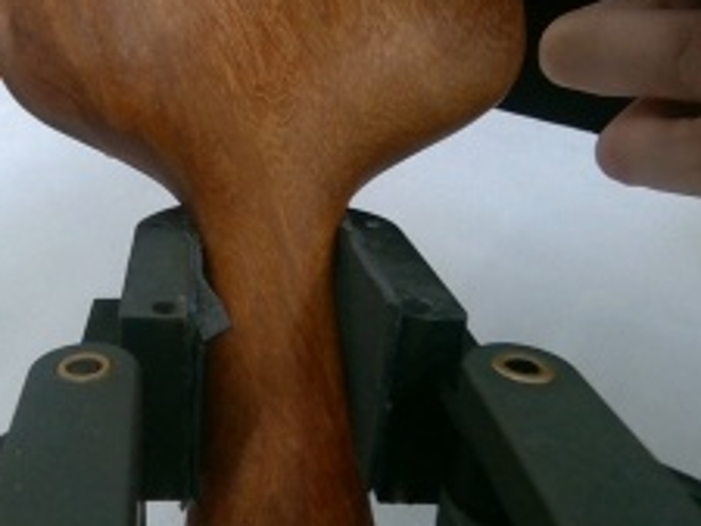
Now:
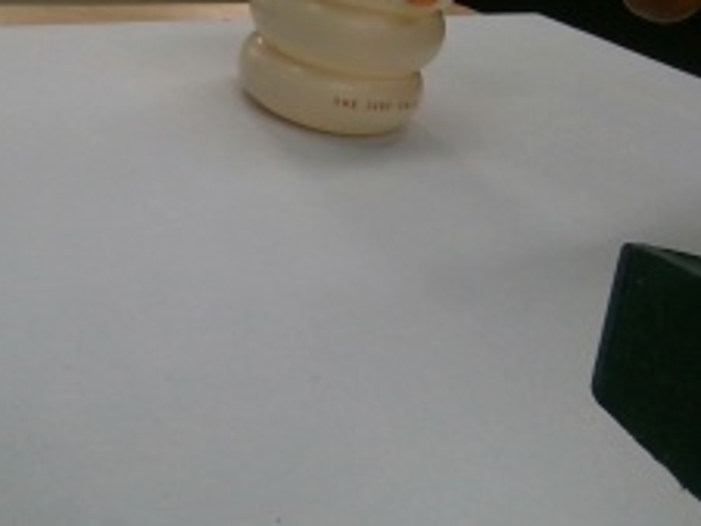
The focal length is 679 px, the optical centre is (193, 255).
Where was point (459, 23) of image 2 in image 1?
hidden
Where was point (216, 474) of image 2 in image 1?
out of view
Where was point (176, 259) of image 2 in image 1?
out of view
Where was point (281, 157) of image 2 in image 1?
out of view
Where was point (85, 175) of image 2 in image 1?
out of view
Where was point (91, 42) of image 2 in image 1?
out of view
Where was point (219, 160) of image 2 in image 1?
out of view
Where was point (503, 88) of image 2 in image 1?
[58, 205]
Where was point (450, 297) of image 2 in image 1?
out of view
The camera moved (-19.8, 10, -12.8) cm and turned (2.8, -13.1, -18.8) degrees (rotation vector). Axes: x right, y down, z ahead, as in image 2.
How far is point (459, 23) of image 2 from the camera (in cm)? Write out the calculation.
In image 1: hidden, so can't triangulate
Depth by eye ≈ 59.4 cm
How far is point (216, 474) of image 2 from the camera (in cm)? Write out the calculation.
In image 1: out of view, so can't triangulate
Depth by eye ≈ 17.4 cm
